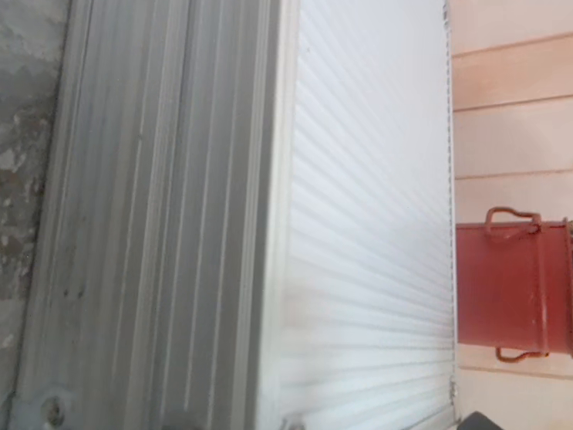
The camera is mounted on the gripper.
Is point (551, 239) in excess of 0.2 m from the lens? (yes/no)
Yes

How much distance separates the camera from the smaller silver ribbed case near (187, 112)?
Around 0.101 m

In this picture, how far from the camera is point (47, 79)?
Around 0.121 m

